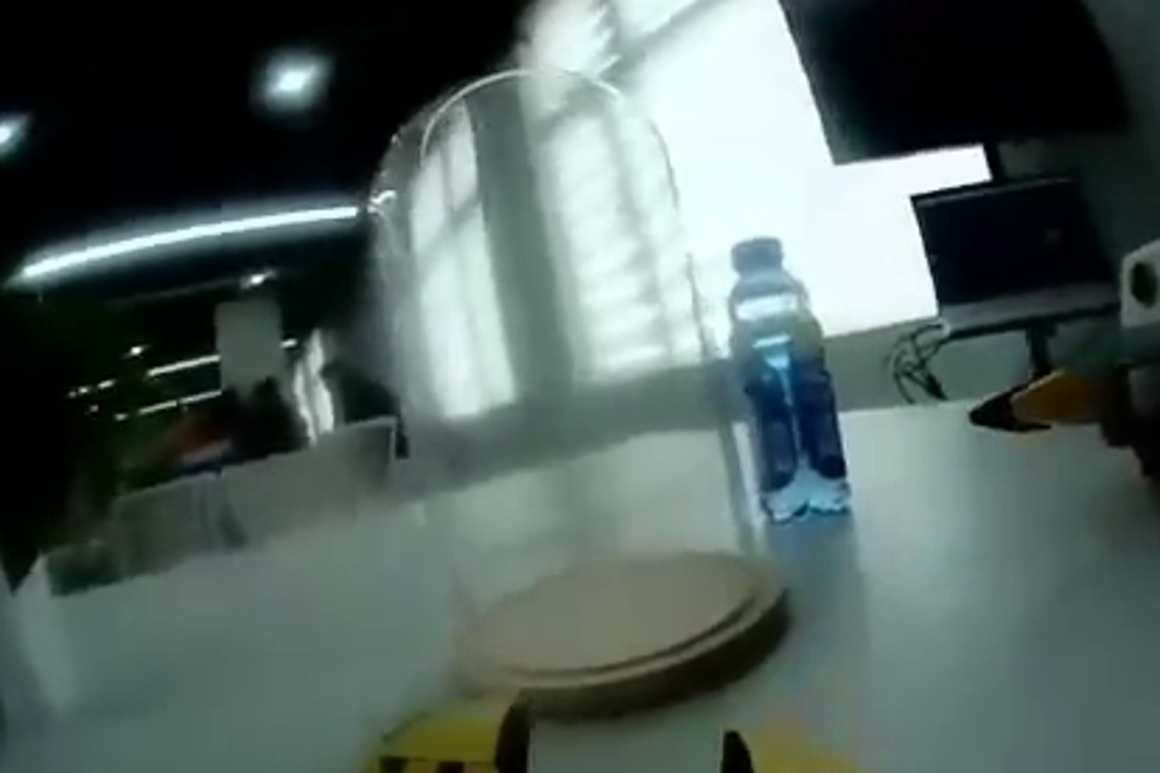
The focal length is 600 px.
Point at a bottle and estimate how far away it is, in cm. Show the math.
Location: (777, 340)
Opposite edges: (756, 238), (810, 510)
Size in the image = √((810 − 756)² + (510 − 238)²) = 277 px
Real size ≈ 21.2 cm
Distance from the camera = focal length × real size / size in the image = 600 × 21.2 / 277 = 45.9 cm
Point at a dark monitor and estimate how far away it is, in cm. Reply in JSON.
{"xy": [1001, 242], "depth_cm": 94.6}
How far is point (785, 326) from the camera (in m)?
0.421
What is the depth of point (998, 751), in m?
0.146
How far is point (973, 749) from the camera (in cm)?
15.3
